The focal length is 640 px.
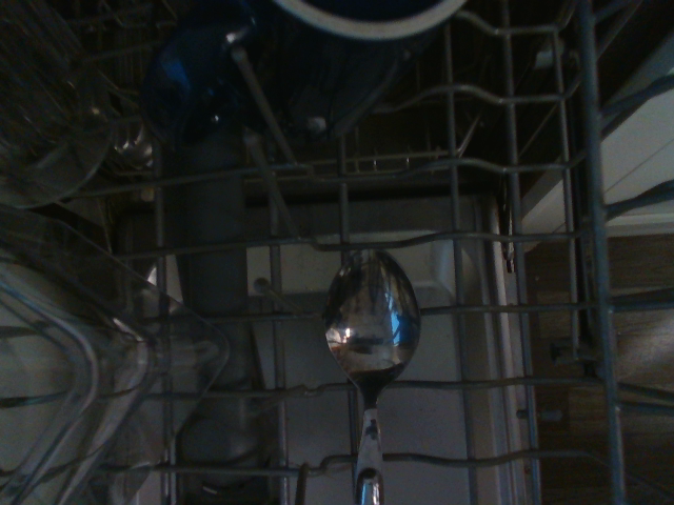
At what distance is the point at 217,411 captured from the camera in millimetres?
255

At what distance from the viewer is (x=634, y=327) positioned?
93.9 cm

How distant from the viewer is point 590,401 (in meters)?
0.937

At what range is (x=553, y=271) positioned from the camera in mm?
965

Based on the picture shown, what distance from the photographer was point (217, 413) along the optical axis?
0.255 m

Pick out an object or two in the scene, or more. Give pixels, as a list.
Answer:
- white-rimmed cup (369, 14)

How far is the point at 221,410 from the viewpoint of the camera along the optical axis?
0.255 metres

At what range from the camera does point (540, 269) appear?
0.965 meters
